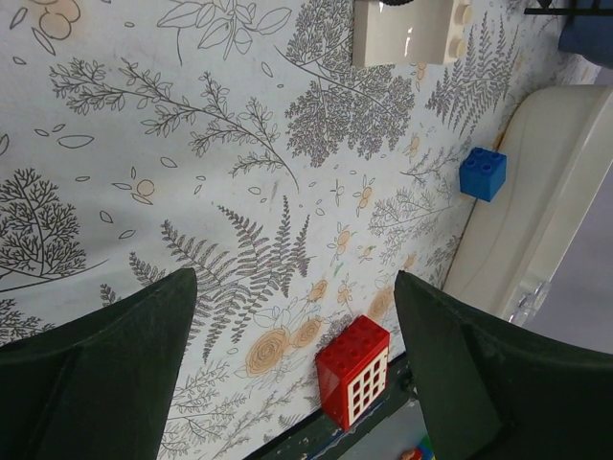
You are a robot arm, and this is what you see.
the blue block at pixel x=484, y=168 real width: 5 centimetres
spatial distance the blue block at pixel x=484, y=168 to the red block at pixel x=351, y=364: 22 centimetres
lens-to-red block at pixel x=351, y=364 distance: 31 centimetres
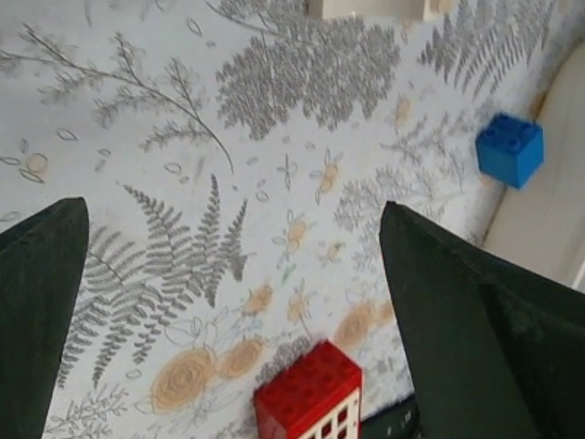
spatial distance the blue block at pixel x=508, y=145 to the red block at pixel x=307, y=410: 22 centimetres
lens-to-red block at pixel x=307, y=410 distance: 34 centimetres
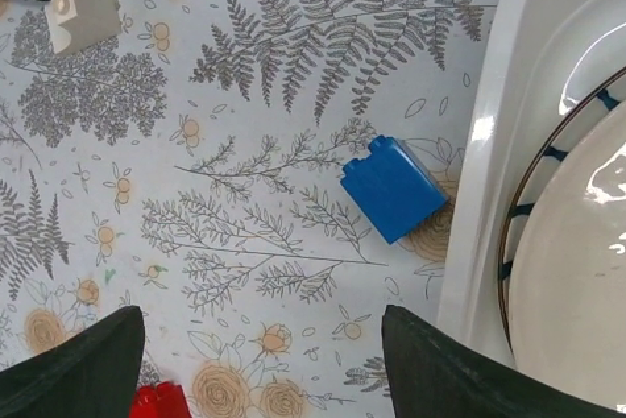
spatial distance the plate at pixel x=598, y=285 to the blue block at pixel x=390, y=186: 9 centimetres
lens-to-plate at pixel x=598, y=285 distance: 21 centimetres
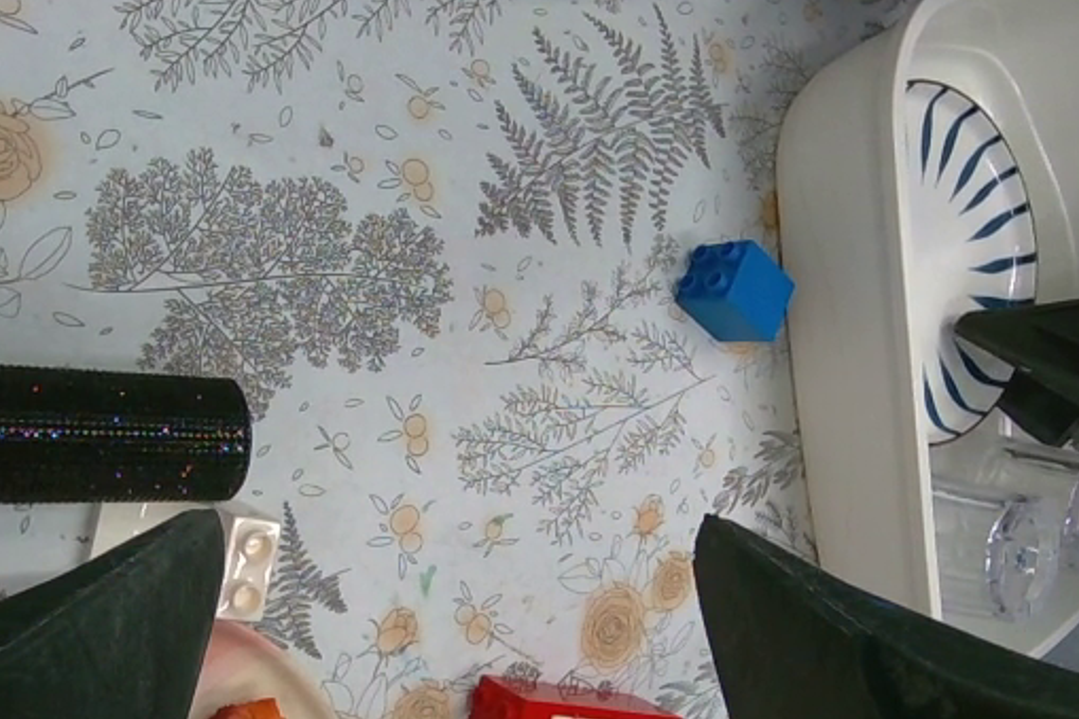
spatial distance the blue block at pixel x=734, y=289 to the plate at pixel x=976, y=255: 25 centimetres
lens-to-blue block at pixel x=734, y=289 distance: 37 centimetres
